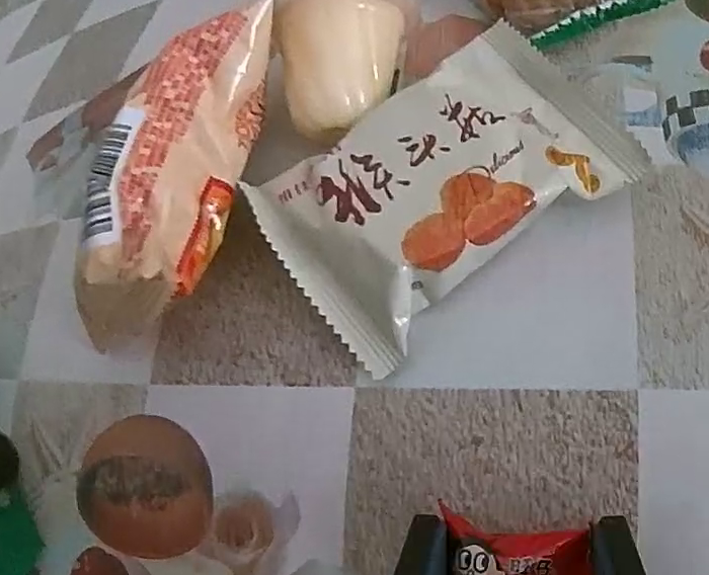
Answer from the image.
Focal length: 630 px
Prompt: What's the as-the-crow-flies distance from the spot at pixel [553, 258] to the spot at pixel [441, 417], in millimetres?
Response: I get 47 millimetres.

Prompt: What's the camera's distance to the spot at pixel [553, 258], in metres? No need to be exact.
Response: Roughly 0.15 metres from the viewpoint.

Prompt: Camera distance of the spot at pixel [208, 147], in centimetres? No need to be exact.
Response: Depth: 16 centimetres.

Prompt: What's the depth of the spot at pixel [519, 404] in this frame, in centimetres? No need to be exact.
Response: Maybe 13 centimetres.

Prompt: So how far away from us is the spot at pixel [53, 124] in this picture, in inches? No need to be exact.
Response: Close to 10 inches.

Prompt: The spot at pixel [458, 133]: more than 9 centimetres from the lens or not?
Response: Yes.

